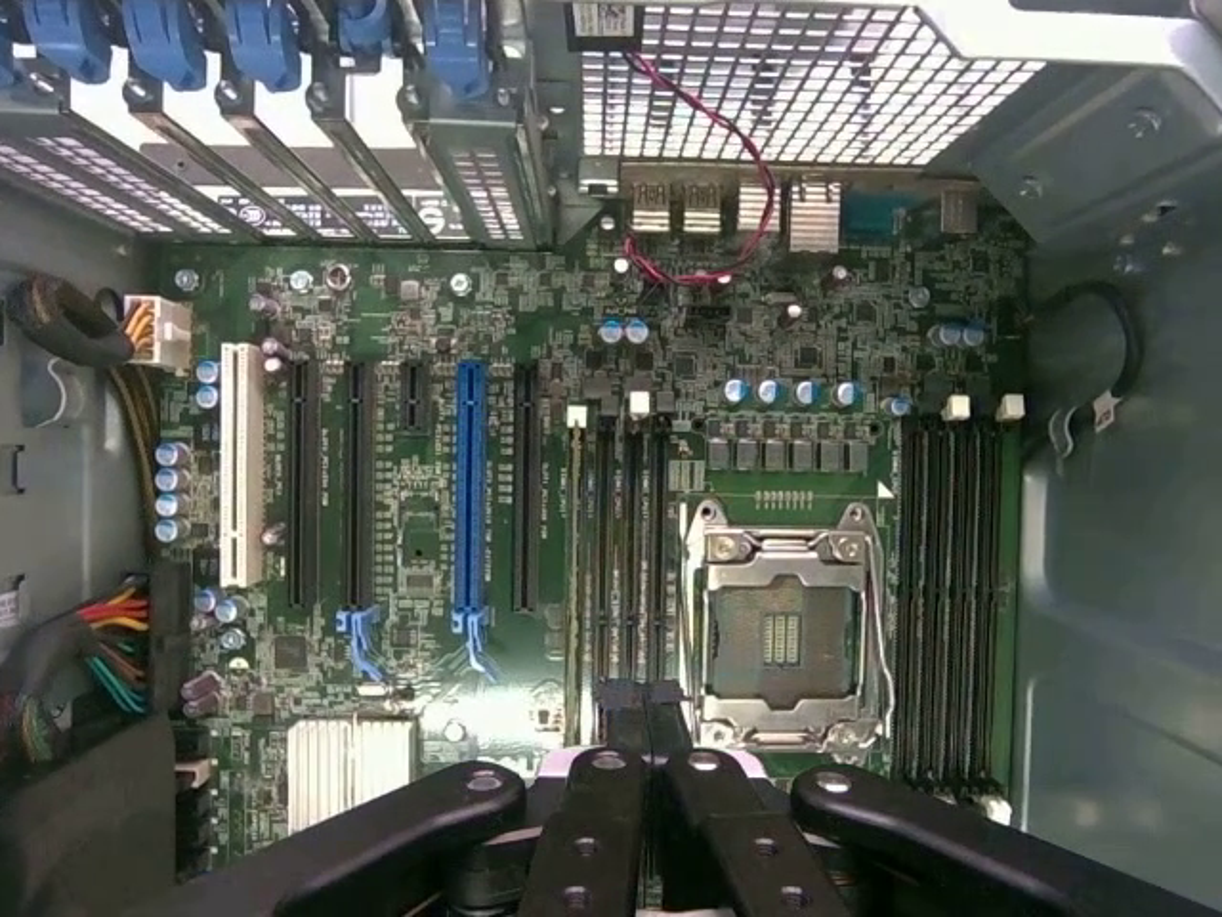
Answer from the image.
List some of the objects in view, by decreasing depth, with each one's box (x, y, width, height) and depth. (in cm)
1. black PCIe slot: [590, 418, 27, 268], 28.1 cm
2. black RAM slot: [645, 418, 25, 266], 28.1 cm
3. green motherboard: [153, 214, 874, 651], 28.1 cm
4. black PCIe slot: [619, 424, 26, 256], 27.9 cm
5. black PCIe slot: [512, 363, 30, 248], 27.8 cm
6. blue PCIe slot: [451, 361, 36, 308], 27.7 cm
7. black PCIe slot: [344, 363, 32, 245], 27.5 cm
8. black RAM slot: [399, 359, 33, 77], 27.4 cm
9. black PCIe slot: [284, 361, 37, 248], 27.3 cm
10. silver heatsink: [286, 718, 132, 115], 27.2 cm
11. white PCI slot: [220, 344, 45, 242], 26.4 cm
12. black cable: [1023, 281, 123, 177], 25.4 cm
13. black cable: [4, 275, 130, 94], 21.4 cm
14. red wire: [624, 52, 153, 235], 16.9 cm
15. blue plastic latch: [422, 0, 67, 99], 15.4 cm
16. blue plastic latch: [225, 0, 77, 92], 15.4 cm
17. blue plastic latch: [122, 0, 84, 92], 15.4 cm

